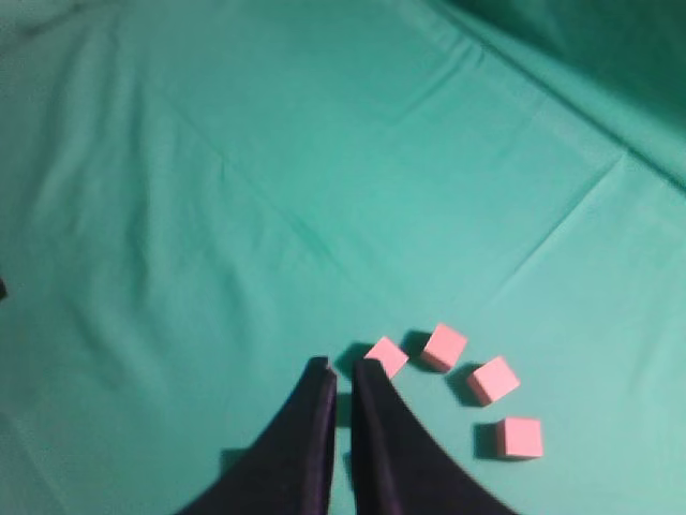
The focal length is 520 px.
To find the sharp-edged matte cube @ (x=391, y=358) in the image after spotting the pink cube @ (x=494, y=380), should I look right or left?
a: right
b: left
b
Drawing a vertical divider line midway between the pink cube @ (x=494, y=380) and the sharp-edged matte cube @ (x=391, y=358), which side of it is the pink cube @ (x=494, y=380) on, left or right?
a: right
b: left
a
